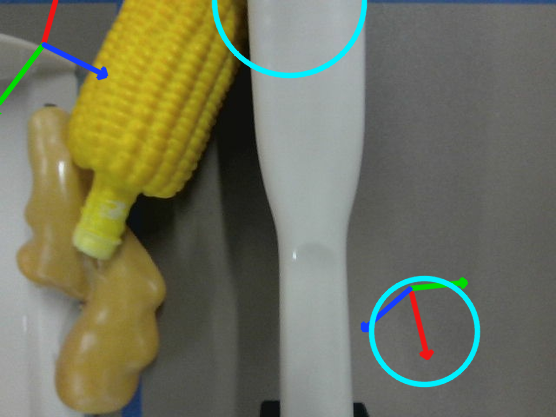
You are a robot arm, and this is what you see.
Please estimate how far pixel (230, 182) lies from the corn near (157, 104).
5.7 centimetres.
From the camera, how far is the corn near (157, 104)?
15.0 centimetres.
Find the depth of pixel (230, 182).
19.6 centimetres.
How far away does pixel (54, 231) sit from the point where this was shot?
16.7 centimetres.
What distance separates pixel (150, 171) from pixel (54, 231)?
5.2 centimetres.
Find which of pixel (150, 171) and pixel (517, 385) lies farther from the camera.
Pixel (517, 385).
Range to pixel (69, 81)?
19.0 centimetres.
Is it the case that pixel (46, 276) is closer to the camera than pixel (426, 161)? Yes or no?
Yes.
